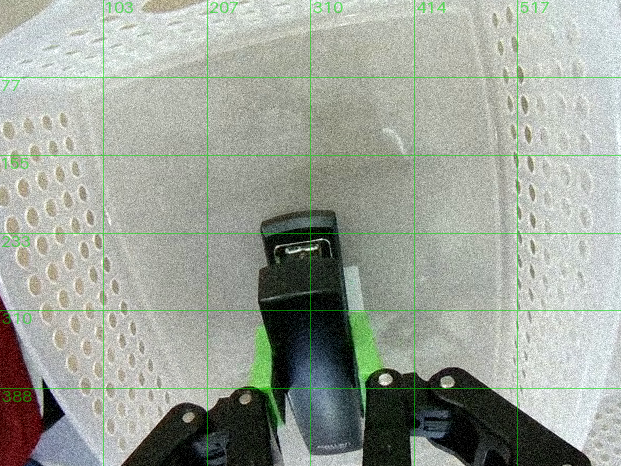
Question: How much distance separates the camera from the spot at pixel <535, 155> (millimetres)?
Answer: 131 millimeters, roughly.

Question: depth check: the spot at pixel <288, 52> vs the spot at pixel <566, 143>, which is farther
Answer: The spot at pixel <288, 52>, it's more distant.

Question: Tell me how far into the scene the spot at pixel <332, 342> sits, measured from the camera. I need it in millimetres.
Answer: Approximately 120 millimeters.

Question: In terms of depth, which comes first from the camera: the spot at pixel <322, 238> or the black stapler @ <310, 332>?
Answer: The black stapler @ <310, 332> sits closer.

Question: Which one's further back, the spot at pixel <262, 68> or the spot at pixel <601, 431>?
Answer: It would be the spot at pixel <601, 431>.

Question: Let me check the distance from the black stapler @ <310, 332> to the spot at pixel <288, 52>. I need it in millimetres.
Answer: Approximately 109 millimeters.

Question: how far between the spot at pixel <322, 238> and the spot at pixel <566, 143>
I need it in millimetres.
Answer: Best guess: 97 millimeters.

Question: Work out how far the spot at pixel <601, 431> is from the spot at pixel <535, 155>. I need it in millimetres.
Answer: approx 211 millimeters

